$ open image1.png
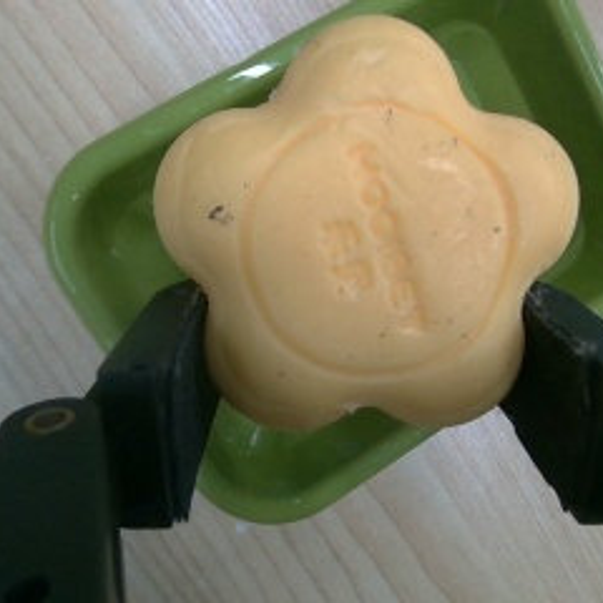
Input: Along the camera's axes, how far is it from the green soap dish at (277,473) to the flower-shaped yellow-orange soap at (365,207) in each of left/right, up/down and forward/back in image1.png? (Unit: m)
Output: 0.016 m to the right, then 0.051 m up, then 0.065 m back
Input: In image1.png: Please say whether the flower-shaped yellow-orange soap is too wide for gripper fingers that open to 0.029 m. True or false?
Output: True
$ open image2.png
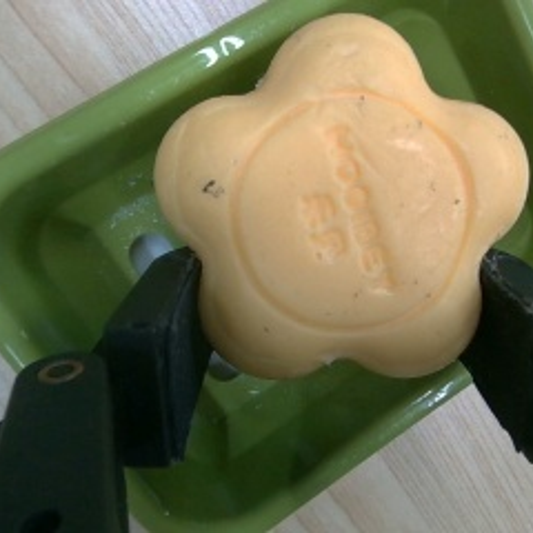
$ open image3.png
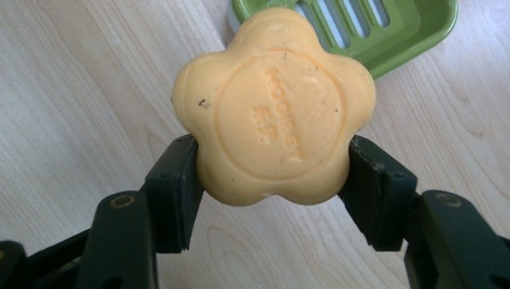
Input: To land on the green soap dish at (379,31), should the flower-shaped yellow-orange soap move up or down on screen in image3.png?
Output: Up
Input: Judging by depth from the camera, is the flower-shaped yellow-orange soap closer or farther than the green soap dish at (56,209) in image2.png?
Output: Closer
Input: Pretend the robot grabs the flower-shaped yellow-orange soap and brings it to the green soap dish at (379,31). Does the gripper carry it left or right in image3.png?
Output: Right
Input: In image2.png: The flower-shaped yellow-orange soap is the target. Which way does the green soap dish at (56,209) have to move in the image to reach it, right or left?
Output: Right
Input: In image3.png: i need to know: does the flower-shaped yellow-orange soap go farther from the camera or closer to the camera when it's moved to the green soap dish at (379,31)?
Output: Farther
